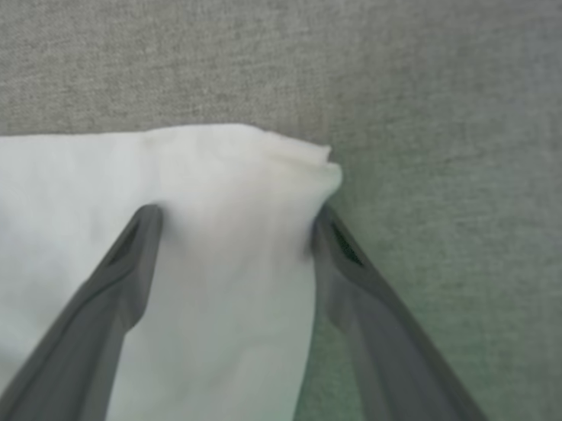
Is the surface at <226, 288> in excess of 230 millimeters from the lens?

No

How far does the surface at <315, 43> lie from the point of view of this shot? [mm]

98

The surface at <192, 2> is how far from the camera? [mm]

98

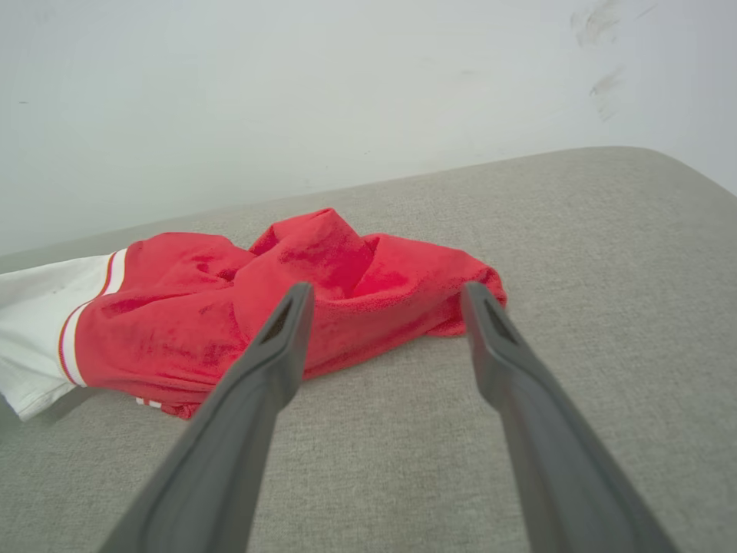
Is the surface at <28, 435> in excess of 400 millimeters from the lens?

No

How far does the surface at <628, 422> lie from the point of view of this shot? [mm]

186

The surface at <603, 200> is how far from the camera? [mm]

332

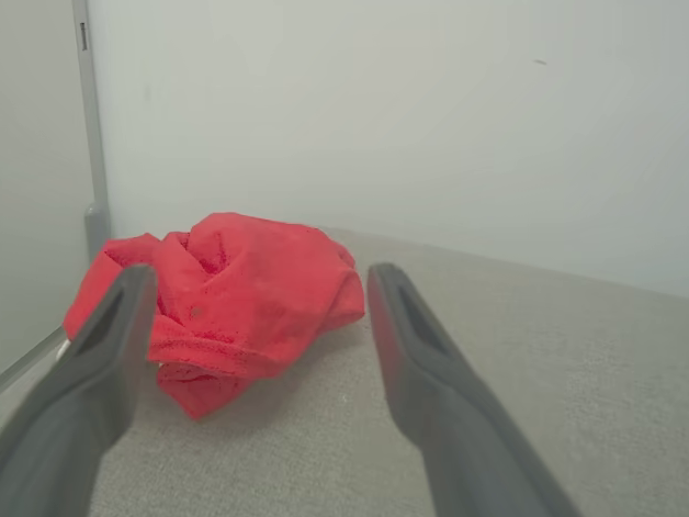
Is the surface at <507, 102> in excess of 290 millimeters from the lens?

Yes

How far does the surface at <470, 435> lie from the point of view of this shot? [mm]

72

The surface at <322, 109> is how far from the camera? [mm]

686

